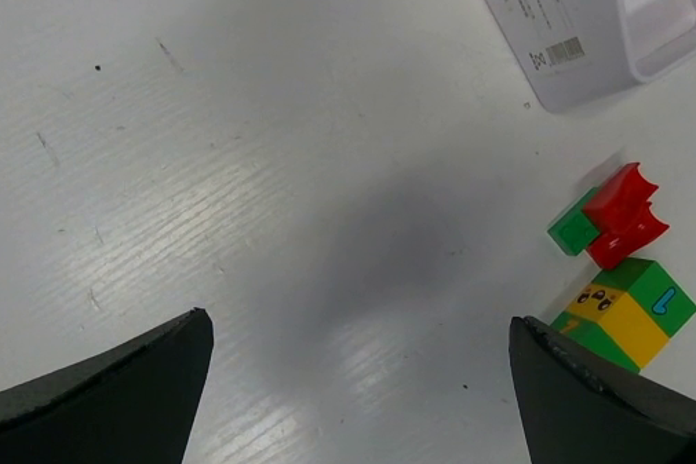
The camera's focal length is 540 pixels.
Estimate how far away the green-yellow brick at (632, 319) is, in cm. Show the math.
Physical size ≈ 4.2 cm
Opposite edges: (592, 283), (663, 348)
Size in the image = √((663 − 592)² + (348 − 283)²) = 96 px
Distance from the camera = focal length × physical size / size in the image = 540 × 4.2 / 96 = 23.6 cm
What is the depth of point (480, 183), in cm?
25.2
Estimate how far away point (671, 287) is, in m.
0.24
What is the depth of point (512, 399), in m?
0.26
